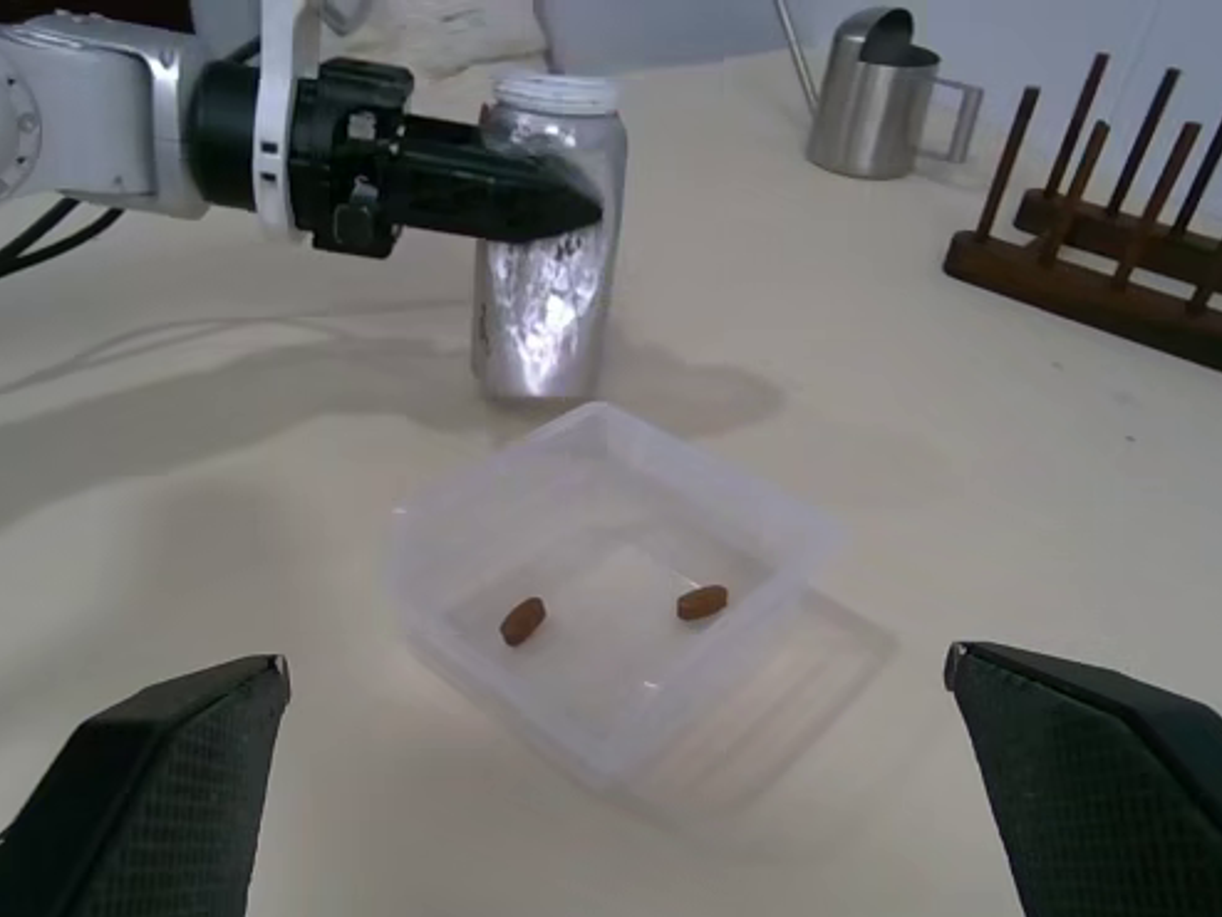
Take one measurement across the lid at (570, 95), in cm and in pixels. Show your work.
Real span ≈ 4.1 cm
Opposite edges: (496, 90), (617, 99)
Span in pixels = √((617 − 496)² + (99 − 90)²) = 121 px
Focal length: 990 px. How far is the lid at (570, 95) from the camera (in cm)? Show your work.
Distance from the camera = focal length × real span / span in pixels = 990 × 4.1 / 121 = 33.5 cm
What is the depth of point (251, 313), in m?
0.447
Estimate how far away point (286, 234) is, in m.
0.336
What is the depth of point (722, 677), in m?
0.290
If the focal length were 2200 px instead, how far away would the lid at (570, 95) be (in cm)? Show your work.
Distance from the camera = focal length × real span / span in pixels = 2200 × 4.1 / 121 = 74.5 cm
